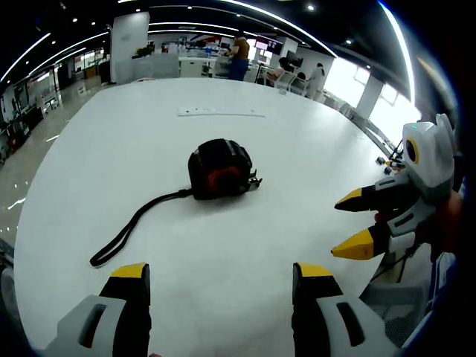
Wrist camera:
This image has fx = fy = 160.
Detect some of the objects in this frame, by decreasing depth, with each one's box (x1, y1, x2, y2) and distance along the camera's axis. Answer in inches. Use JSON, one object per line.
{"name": "office chair", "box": [290, 77, 309, 96], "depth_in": 109.6}
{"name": "office chair", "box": [273, 71, 297, 91], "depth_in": 99.5}
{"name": "white power strip", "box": [178, 107, 266, 118], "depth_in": 17.0}
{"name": "black tape measure", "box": [90, 138, 262, 267], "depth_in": 7.5}

